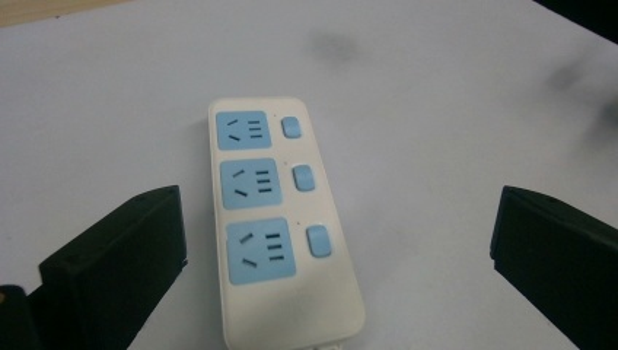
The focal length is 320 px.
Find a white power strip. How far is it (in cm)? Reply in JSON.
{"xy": [292, 308], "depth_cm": 15.9}
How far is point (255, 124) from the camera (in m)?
0.217
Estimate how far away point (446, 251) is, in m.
0.224
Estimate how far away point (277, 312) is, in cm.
15.7
